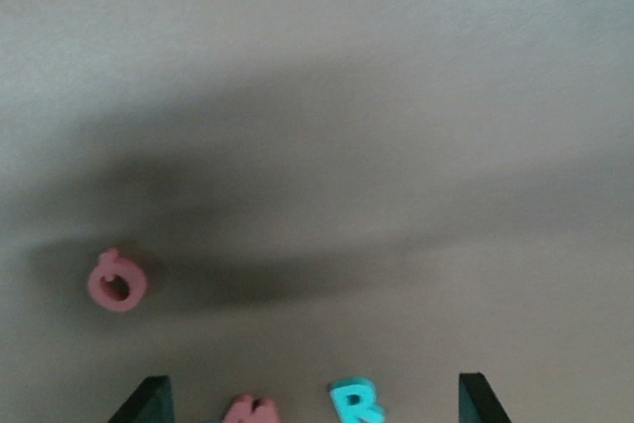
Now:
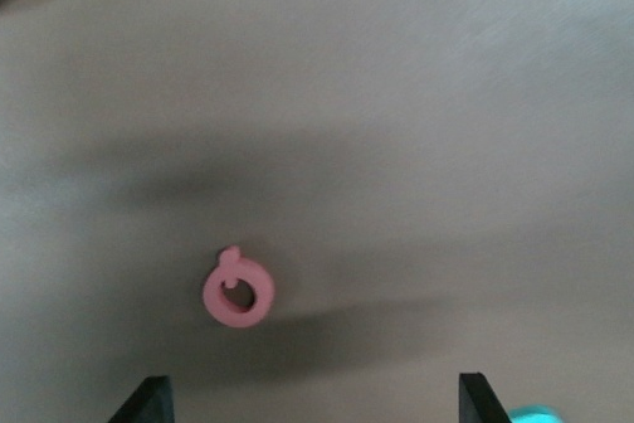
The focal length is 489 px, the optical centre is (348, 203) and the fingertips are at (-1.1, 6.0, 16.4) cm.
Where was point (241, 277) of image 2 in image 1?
[117, 273]
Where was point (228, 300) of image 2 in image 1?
[109, 290]
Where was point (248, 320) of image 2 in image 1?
[126, 305]
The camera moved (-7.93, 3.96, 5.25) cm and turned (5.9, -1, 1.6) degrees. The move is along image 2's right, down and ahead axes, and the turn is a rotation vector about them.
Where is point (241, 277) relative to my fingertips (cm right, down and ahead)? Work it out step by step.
Match in image 1: (117, 273)
Lens distortion: small
Without the rotation = (117, 273) rotated by (-5.9, 1, -1.6) degrees = (125, 331)
Parallax in x = 125 − 241 = -116 px
Pixels from centre = 125 − 348 = -223 px
Depth = (focal length × move right − pixels from centre × move ahead) / parallax = (489 × (-7.93) − (-223) × 5.25) / (-116) = (-3877.77 − (-1170.75)) / (-116) = -2707.02 / (-116) = 23.3 cm
Right of the camera = (x − centre x) × depth / focal length = (241 − 348) × 23.3 / 489 = -5.1 cm
Down from the camera = (y − centre y) × depth / focal length = (277 − 203) × 23.3 / 489 = 3.5 cm
Offset = (right, down, depth) − fingertips = (-5.1, 3.5, 23.3) − (-1.1, 6.0, 16.4) = (-4.0, -2.5, 6.9) cm
Between the fingers? no
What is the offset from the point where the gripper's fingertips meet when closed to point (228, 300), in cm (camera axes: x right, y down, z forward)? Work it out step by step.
Match in image 1: (109, 290)
Lens distortion: small
Without the rotation = (109, 290) rotated by (-5.9, 1, -1.6) degrees = (117, 349)
Parallax in x = 117 − 228 = -111 px
Pixels from centre = 117 − 348 = -231 px
Depth = (focal length × move right − pixels from centre × move ahead) / parallax = (489 × (-7.93) − (-231) × 5.25) / (-111) = (-3877.77 − (-1212.75)) / (-111) = -2665.02 / (-111) = 24.0 cm
Right of the camera = (x − centre x) × depth / focal length = (228 − 348) × 24.0 / 489 = -5.9 cm
Down from the camera = (y − centre y) × depth / focal length = (300 − 203) × 24.0 / 489 = 4.8 cm
Offset = (right, down, depth) − fingertips = (-5.9, 4.8, 24.0) − (-1.1, 6.0, 16.4) = (-4.8, -1.2, 7.6) cm
Between the fingers? no
